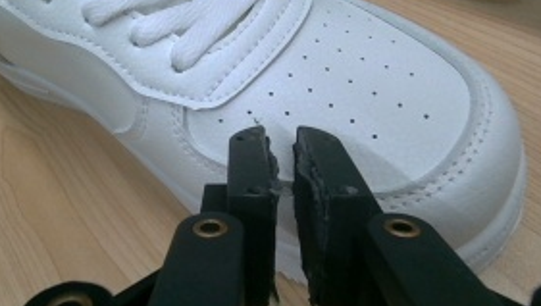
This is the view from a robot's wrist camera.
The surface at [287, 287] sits 15.1cm from the camera.
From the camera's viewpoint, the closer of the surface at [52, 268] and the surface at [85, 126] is the surface at [52, 268].
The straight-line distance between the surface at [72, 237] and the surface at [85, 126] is 6.1cm.
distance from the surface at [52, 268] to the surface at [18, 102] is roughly 10.9cm
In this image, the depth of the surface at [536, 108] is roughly 16.9cm.
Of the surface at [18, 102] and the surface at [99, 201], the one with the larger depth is the surface at [18, 102].
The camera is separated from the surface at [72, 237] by 17.9cm.
